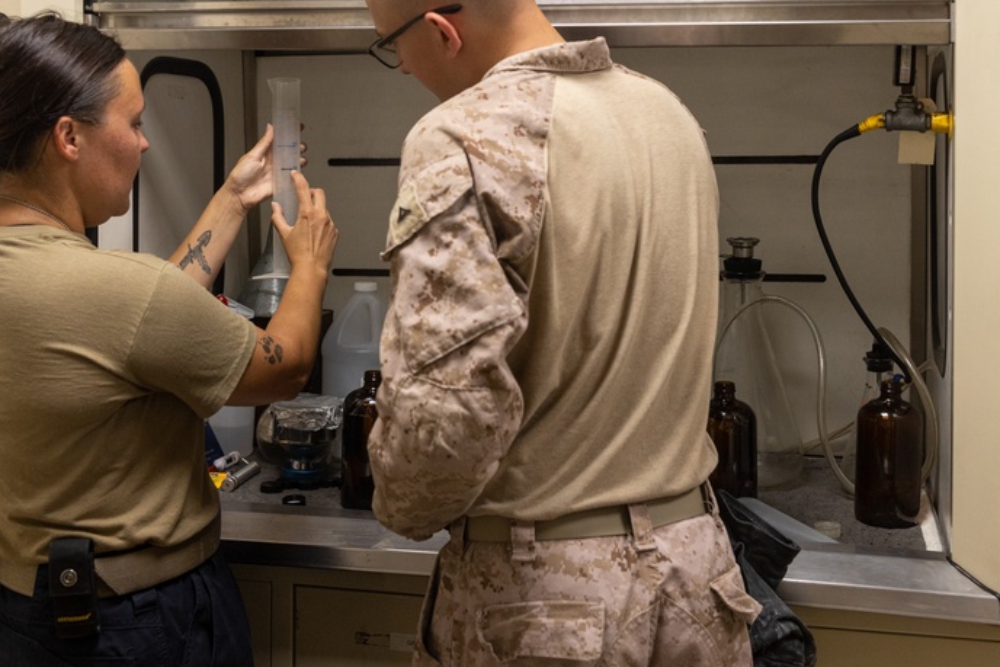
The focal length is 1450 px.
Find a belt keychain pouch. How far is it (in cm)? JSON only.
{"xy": [73, 587], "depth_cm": 163.1}
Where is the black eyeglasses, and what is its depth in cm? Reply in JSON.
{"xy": [391, 51], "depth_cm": 179.9}
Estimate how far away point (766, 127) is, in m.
2.414
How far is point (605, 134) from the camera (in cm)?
155.0
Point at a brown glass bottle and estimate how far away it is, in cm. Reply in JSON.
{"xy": [888, 459], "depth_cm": 203.4}
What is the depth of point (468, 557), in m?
1.597
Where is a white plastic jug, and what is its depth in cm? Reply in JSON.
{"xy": [352, 340], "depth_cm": 240.4}
